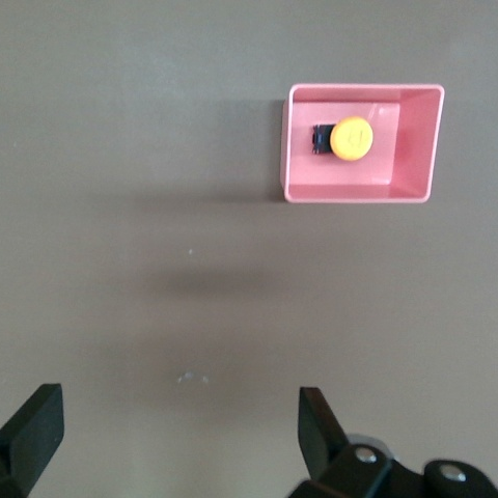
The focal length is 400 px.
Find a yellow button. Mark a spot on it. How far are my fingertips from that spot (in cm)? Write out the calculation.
Where the fingertips would meet: at (184, 396), depth ≈ 16.4 cm
Yellow button: at (352, 134), depth ≈ 36.8 cm
Forward = object depth - fingertip depth = 36.8 - 16.4 = 20.4 cm
Right of the fingertips ≈ 14.1 cm
Down from the fingertips ≈ -16.7 cm
Distance = √(forward² + right² + down²) = √(20.4² + 14.1² + (-16.7)²) = 29.9 cm
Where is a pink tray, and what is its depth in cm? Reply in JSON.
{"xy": [403, 113], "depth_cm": 42.9}
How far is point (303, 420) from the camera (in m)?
0.14
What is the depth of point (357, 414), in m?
0.54
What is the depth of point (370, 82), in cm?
43.4
